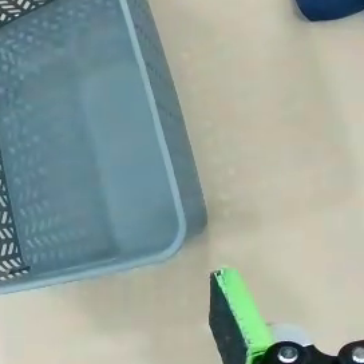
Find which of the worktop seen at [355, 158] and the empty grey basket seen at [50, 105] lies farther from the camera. The empty grey basket.
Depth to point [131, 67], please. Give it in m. 0.465 m.
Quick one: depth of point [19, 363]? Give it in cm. 48.7 cm.
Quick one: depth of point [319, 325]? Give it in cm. 41.5 cm.
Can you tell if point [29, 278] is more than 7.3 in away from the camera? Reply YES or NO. YES.
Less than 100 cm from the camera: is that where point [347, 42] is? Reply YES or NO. YES.
